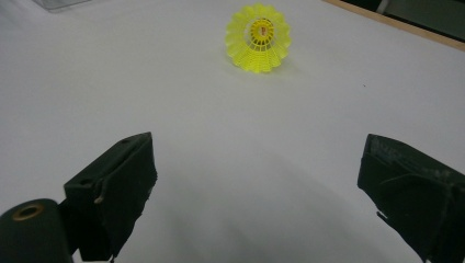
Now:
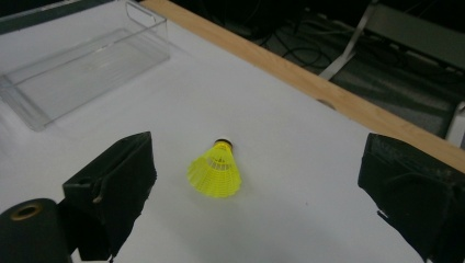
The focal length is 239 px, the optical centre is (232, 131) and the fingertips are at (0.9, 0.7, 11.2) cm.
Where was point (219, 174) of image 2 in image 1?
[260, 51]
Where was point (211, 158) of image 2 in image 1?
[249, 39]
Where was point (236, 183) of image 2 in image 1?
[280, 57]
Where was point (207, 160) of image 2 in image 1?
[246, 39]
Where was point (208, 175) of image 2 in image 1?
[248, 53]
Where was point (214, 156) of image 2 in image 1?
[253, 38]
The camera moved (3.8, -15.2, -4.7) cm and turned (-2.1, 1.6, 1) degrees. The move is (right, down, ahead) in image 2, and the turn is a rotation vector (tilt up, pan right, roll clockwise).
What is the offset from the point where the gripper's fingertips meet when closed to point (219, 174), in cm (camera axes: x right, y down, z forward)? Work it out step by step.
Same point in image 1: (260, 51)
Lens distortion: small
Corrected for the turn = (260, 51) rotated by (2.1, -1.6, -1) degrees = (252, 41)
Shift in y = 41 − 174 = -133 px
Pixels from centre = 41 − 131 = -90 px
Depth = (focal length × move down − pixels from centre × move ahead) / shift = (239 × (-15.2) − (-90) × (-4.7)) / (-133) = (-3632.8 − 423) / (-133) = -4055.8 / (-133) = 30.5 cm
Right of the camera = (x − centre x) × depth / focal length = (219 − 232) × 30.5 / 239 = -1.7 cm
Down from the camera = (y − centre y) × depth / focal length = (174 − 131) × 30.5 / 239 = 5.5 cm
Offset = (right, down, depth) − fingertips = (-1.7, 5.5, 30.5) − (0.9, 0.7, 11.2) = (-2.6, 4.8, 19.3) cm
Is that point where the fingertips would close? no
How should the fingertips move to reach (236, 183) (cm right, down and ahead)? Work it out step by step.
Same point in image 1: (280, 57)
Lens distortion: small
Corrected for the turn = (280, 57) rotated by (2.1, -1.6, -1) degrees = (272, 47)
Shift in y = 47 − 183 = -136 px
Pixels from centre = 47 − 131 = -84 px
Depth = (focal length × move down − pixels from centre × move ahead) / shift = (239 × (-15.2) − (-84) × (-4.7)) / (-136) = (-3632.8 − 394.8) / (-136) = -4027.6 / (-136) = 29.6 cm
Right of the camera = (x − centre x) × depth / focal length = (236 − 232) × 29.6 / 239 = 0.5 cm
Down from the camera = (y − centre y) × depth / focal length = (183 − 131) × 29.6 / 239 = 6.4 cm
Offset = (right, down, depth) − fingertips = (0.5, 6.4, 29.6) − (0.9, 0.7, 11.2) = (-0.4, 5.7, 18.4) cm
Is that point where the fingertips would close? no
